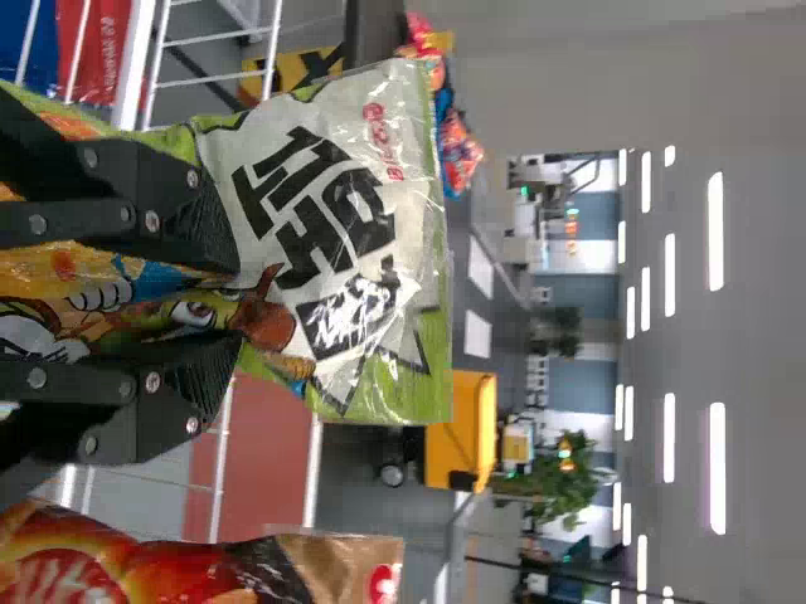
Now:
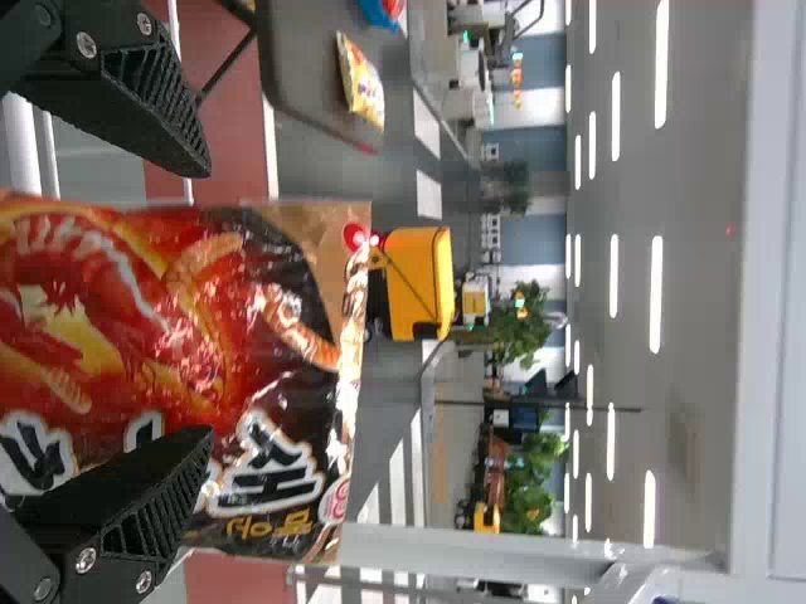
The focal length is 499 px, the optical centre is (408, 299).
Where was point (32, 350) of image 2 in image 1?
out of view
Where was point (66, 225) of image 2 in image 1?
[71, 576]
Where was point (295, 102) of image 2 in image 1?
hidden
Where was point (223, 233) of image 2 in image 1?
[236, 590]
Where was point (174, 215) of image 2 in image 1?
[188, 563]
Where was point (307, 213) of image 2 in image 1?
[333, 555]
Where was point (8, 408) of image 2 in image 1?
out of view
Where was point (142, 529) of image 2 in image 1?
on the gripper
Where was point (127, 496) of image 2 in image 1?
on the gripper
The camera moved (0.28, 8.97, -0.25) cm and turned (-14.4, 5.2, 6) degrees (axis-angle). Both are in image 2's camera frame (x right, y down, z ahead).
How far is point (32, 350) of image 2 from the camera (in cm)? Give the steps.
Match in image 1: out of view, so can't triangulate
Estimated depth ≈ 17.5 cm
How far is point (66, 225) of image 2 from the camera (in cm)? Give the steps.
Match in image 1: (71, 576)
Lens distortion: small
With the camera's turn undone = (71, 576) rotated by (14.4, -5.2, -6) degrees = (67, 474)
Shift in y = 474 − 225 = 249 px
Pixels from centre = 474 − 299 = 175 px
Depth = (focal length × move down − pixels from centre × move ahead) / shift = (499 × 8.97 − 175 × (-0.25)) / 249 = (4476.03 − (-43.75)) / 249 = 4519.78 / 249 = 18.2 cm
